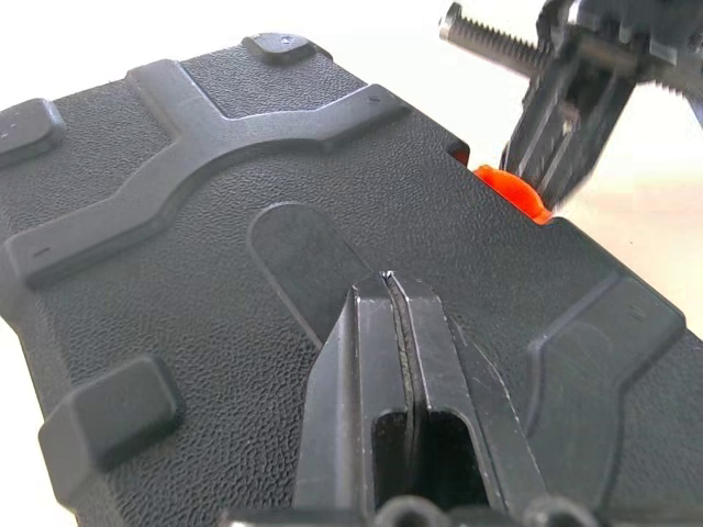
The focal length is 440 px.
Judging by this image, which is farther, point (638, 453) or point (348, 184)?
point (348, 184)

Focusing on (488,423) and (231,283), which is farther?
(231,283)

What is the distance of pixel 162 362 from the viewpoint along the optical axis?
10.1 cm

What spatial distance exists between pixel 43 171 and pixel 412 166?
0.13 meters

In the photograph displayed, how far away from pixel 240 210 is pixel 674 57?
0.468ft

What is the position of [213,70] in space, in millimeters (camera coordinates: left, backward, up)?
(53, -166, 75)

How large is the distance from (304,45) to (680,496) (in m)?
0.18

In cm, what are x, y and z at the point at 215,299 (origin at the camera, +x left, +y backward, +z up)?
(3.8, -12.2, -1.0)

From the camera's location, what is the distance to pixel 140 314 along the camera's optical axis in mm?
110

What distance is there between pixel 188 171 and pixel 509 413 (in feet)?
0.37

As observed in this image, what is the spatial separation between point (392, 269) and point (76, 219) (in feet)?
0.31

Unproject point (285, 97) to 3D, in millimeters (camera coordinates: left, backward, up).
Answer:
(24, -158, 62)

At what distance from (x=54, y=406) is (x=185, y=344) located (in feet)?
0.11

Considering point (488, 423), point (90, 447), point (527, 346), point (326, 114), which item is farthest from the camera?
point (326, 114)

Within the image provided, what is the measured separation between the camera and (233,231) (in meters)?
0.12

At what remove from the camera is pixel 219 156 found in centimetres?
13.8

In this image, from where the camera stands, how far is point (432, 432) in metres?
0.06

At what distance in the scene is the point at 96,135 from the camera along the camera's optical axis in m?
0.15

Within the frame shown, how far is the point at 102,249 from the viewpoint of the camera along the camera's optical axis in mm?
117

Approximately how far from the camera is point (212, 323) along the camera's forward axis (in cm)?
11.8

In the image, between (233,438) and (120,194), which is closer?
(233,438)

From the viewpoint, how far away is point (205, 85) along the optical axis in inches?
6.32

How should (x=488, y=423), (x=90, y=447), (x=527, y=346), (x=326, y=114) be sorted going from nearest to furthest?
(x=488, y=423) < (x=90, y=447) < (x=527, y=346) < (x=326, y=114)
